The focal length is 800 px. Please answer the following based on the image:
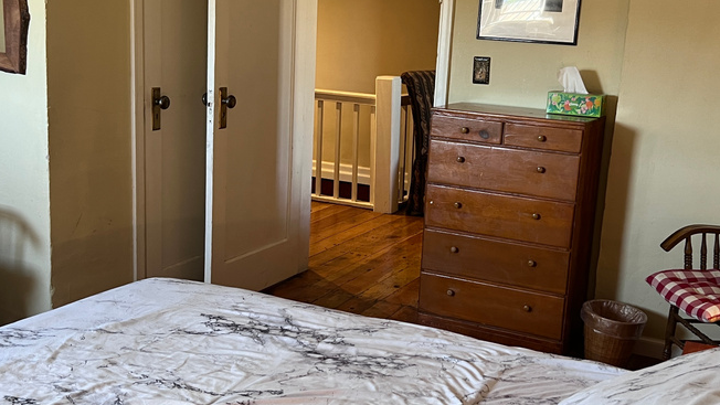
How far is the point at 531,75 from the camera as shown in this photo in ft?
11.5

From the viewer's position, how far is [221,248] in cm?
371

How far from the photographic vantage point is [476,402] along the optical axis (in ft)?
5.39

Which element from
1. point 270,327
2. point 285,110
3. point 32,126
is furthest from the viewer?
point 285,110

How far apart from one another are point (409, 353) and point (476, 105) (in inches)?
75.0

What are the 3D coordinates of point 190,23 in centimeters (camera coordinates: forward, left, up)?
(363, 76, 80)

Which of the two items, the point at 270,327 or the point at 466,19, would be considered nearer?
the point at 270,327

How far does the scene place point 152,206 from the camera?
357 cm

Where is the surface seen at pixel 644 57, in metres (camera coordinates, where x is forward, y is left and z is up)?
(3.21, -1.16, 0.59)

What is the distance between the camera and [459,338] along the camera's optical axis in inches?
79.4

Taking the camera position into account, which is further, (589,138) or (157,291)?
(589,138)

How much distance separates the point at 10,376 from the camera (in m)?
1.67

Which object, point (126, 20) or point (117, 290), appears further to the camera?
point (126, 20)

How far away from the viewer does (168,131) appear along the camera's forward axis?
3.59 metres

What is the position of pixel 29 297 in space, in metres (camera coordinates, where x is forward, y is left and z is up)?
(3.22, 1.30, -0.38)

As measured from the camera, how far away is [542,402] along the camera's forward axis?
164 cm

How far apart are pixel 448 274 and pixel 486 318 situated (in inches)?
9.6

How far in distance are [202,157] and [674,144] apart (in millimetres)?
2121

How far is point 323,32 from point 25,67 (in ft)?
13.8

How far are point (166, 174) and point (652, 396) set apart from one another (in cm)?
275

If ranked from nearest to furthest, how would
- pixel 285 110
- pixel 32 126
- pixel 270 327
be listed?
pixel 270 327 → pixel 32 126 → pixel 285 110

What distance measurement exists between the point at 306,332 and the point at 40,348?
1.99 ft

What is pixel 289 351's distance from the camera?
186 cm
